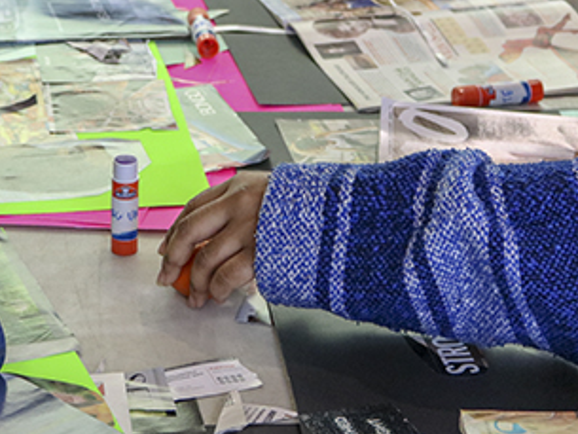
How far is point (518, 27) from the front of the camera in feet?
4.83

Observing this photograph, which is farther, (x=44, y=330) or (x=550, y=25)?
(x=550, y=25)

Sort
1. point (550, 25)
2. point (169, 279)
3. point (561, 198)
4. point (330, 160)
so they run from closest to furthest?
1. point (561, 198)
2. point (169, 279)
3. point (330, 160)
4. point (550, 25)

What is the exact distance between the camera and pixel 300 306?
2.93 ft

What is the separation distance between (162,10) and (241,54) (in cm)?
12

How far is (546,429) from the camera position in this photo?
81cm

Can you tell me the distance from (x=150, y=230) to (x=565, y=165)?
378 millimetres

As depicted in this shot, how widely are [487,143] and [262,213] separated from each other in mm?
347

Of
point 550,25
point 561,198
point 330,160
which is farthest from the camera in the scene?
point 550,25

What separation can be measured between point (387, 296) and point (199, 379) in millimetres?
148

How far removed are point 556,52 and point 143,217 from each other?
0.59 metres

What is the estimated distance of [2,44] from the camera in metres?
1.33

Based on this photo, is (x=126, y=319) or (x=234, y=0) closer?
(x=126, y=319)

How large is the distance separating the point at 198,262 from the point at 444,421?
22 cm

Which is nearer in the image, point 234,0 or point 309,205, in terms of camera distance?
point 309,205

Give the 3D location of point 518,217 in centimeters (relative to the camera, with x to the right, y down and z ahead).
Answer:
(15, 0, 83)

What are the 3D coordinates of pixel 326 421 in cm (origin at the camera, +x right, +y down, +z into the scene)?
(3, 14, 86)

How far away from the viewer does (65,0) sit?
4.70 feet

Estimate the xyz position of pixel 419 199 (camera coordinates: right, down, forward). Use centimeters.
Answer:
(9, -1, 86)

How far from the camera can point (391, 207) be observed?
2.84ft

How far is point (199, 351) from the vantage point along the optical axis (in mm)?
927

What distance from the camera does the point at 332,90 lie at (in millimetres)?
1322

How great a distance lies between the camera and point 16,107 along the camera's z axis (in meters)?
1.23
